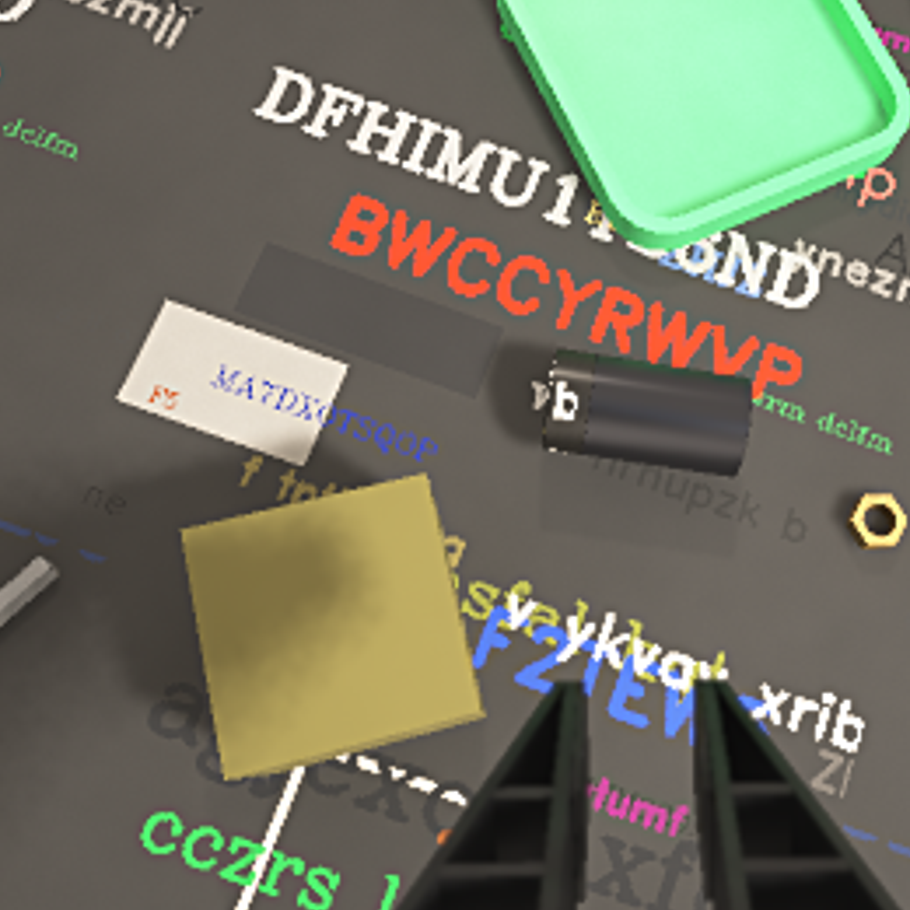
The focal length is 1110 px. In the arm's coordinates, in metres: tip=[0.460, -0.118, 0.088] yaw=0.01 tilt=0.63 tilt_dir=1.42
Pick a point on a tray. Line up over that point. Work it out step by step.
Tray: at (701, 54)
Going straight down, the gripper lands at: (577, 737)
Gap right in the image ≈ 0.038 m
Gap up in the image ≈ 0.193 m
Image right, in the arm's axes = (cos(yaw), sin(yaw)) = (cos(0.01), sin(0.01)) = (1.000, 0.010)
Image up, in the arm's axes = (-sin(yaw), cos(yaw)) = (-0.010, 1.000)
Move = gap right × image right + gap up × image up = 0.038 × (1.000, 0.010) + 0.193 × (-0.010, 1.000) = (0.036, 0.193) m
Target = tip + move = (0.460, -0.118) + (0.036, 0.193) = (0.496, 0.075) m
Distance to move = √(0.036² + 0.193²) = 0.196 m
Lined up to begin with (within 0.02 m)? 0.196 ≥ 0.02, so no
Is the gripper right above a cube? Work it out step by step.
Cube: at (330, 628)
Going straight down, the gripper lands at: (577, 737)
Gap right in the image ≈ -0.053 m
Gap up in the image ≈ 0.023 m
Image right, in the arm's axes = (cos(yaw), sin(yaw)) = (cos(0.01), sin(0.01)) = (1.000, 0.010)
Image up, in the arm's axes = (-sin(yaw), cos(yaw)) = (-0.010, 1.000)
Move = gap right × image right + gap up × image up = -0.053 × (1.000, 0.010) + 0.023 × (-0.010, 1.000) = (-0.053, 0.022) m
Target = tip + move = (0.460, -0.118) + (-0.053, 0.022) = (0.407, -0.096) m
Distance to move = √((-0.053)² + 0.022²) = 0.057 m
Lined up (within 0.02 m)? 0.057 ≥ 0.02, so no
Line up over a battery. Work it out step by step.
Battery: at (649, 414)
Going straight down, the gripper lands at: (577, 737)
Gap right in the image ≈ 0.017 m
Gap up in the image ≈ 0.076 m
Image right, in the arm's axes = (cos(yaw), sin(yaw)) = (cos(0.01), sin(0.01)) = (1.000, 0.010)
Image up, in the arm's axes = (-sin(yaw), cos(yaw)) = (-0.010, 1.000)
Move = gap right × image right + gap up × image up = 0.017 × (1.000, 0.010) + 0.076 × (-0.010, 1.000) = (0.016, 0.076) m
Target = tip + move = (0.460, -0.118) + (0.016, 0.076) = (0.476, -0.042) m
Distance to move = √(0.016² + 0.076²) = 0.078 m
Lined up to begin with (within 0.02 m)? 0.078 ≥ 0.02, so no
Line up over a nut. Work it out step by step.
Nut: at (890, 516)
Going straight down, the gripper lands at: (577, 737)
Gap right in the image ≈ 0.083 m
Gap up in the image ≈ 0.055 m
Image right, in the arm's axes = (cos(yaw), sin(yaw)) = (cos(0.01), sin(0.01)) = (1.000, 0.010)
Image up, in the arm's axes = (-sin(yaw), cos(yaw)) = (-0.010, 1.000)
Move = gap right × image right + gap up × image up = 0.083 × (1.000, 0.010) + 0.055 × (-0.010, 1.000) = (0.082, 0.056) m
Target = tip + move = (0.460, -0.118) + (0.082, 0.056) = (0.542, -0.062) m
Distance to move = √(0.082² + 0.056²) = 0.099 m
Lined up to begin with (within 0.02 m)? 0.099 ≥ 0.02, so no
